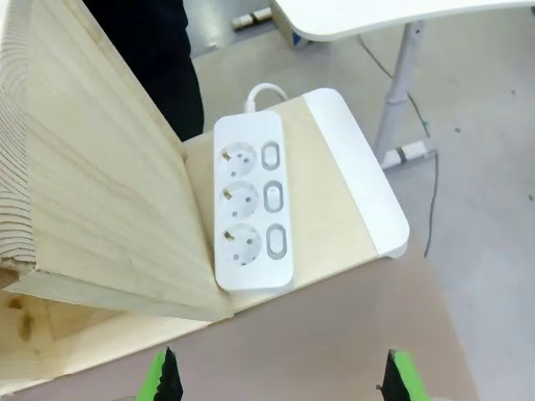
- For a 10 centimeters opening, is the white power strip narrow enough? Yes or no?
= yes
